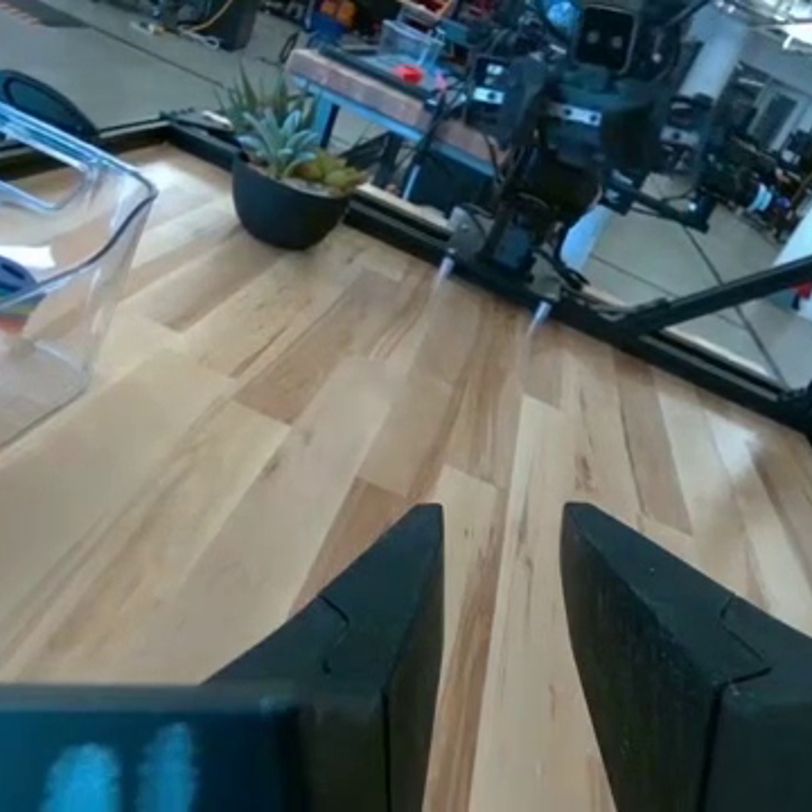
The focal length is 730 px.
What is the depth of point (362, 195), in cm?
79.5
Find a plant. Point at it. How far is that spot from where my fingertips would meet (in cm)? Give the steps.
Where the fingertips would meet: at (512, 540), depth ~ 11.0 cm
Plant: at (276, 143), depth ~ 58.1 cm
Forward = object depth - fingertip depth = 58.1 - 11.0 = 47.1 cm
Right of the fingertips ~ -14.4 cm
Down from the fingertips ~ -23.4 cm
Straight-line distance = sqrt(forward**2 + right**2 + down**2) = sqrt(47.1**2 + (-14.4)**2 + (-23.4)**2) = 54.5 cm
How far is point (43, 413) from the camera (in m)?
0.344
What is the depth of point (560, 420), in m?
0.562
